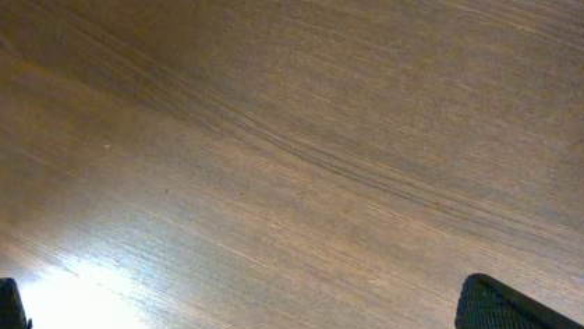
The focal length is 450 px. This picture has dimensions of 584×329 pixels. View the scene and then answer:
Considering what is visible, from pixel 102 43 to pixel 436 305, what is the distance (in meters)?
0.411

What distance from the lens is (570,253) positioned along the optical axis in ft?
1.283

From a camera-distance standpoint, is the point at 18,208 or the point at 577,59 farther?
the point at 18,208

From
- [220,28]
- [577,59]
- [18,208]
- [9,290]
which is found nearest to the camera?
[9,290]

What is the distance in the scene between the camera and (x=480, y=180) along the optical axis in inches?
15.70

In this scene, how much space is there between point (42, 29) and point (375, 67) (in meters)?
0.358

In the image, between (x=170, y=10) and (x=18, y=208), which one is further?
(x=18, y=208)

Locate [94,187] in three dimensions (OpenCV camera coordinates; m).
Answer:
(-0.213, 0.025, 0.469)

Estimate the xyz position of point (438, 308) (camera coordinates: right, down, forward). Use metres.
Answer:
(0.126, 0.125, 0.413)

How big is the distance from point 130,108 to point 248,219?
16.8 cm

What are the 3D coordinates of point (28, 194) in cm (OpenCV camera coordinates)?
(-29.7, 3.4, 48.5)

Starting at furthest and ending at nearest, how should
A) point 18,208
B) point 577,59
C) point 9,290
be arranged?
1. point 18,208
2. point 577,59
3. point 9,290

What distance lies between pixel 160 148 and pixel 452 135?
27.4 cm

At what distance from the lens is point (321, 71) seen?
41.5 cm

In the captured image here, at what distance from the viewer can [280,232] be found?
43.4cm

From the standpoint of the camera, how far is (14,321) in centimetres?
8.8

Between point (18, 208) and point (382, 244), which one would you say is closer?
point (382, 244)

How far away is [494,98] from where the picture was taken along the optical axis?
392 millimetres

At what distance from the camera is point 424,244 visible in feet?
1.349

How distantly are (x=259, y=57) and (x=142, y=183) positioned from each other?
17.6cm

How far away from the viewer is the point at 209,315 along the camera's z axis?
1.494 feet

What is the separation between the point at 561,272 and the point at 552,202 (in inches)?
2.25

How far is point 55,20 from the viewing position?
462mm
